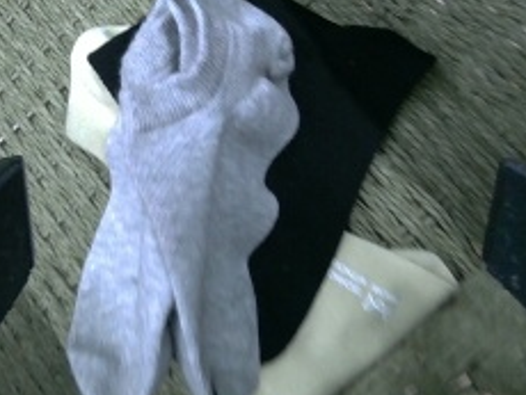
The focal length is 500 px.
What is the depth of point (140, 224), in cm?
18.0
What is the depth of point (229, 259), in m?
0.180
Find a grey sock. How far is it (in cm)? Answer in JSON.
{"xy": [206, 126], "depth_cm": 16.6}
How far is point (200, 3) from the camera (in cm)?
16.7
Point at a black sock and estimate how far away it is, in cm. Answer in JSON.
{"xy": [362, 67], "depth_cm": 21.0}
